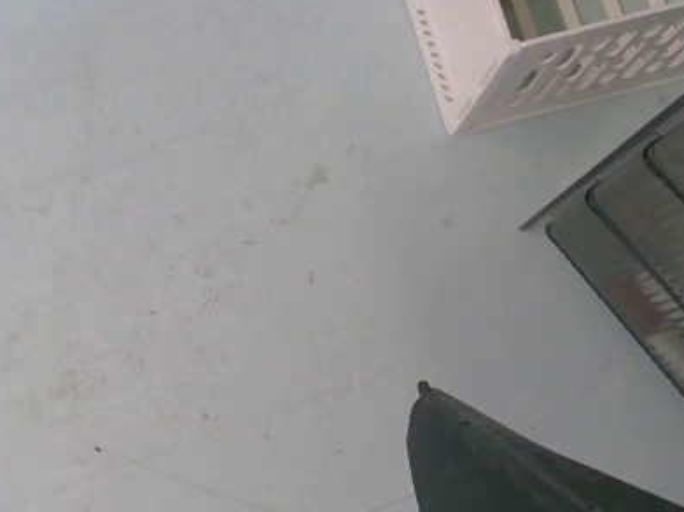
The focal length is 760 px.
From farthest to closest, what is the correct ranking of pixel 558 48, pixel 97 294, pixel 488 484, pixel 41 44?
pixel 41 44 → pixel 97 294 → pixel 558 48 → pixel 488 484

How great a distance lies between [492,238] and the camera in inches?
16.33

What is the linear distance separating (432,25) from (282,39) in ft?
0.26

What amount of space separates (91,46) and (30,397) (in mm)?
199

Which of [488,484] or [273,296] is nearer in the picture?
[488,484]

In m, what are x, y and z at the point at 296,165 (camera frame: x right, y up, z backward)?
(-0.026, 0.048, -0.412)

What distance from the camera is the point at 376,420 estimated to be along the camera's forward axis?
38.3 cm

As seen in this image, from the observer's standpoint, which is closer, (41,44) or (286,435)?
(286,435)

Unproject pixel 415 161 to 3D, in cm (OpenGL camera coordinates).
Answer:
(3.7, 4.9, -42.0)

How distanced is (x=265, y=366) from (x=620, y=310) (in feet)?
0.58

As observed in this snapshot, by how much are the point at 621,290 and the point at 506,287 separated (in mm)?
52

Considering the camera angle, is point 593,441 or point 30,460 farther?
point 593,441

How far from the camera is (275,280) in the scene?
39.5cm

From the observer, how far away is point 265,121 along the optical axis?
41.6cm

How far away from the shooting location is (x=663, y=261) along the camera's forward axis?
34.9cm

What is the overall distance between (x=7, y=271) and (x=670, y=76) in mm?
360

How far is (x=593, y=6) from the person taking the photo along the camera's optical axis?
1.483 feet

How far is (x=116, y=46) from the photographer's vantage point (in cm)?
41.7

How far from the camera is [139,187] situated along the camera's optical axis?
1.307ft

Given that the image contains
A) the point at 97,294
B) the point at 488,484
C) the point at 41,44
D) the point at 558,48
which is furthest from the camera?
the point at 41,44

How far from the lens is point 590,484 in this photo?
0.330 ft

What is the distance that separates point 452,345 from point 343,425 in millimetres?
69

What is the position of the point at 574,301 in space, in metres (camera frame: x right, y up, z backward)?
(0.115, -0.024, -0.411)
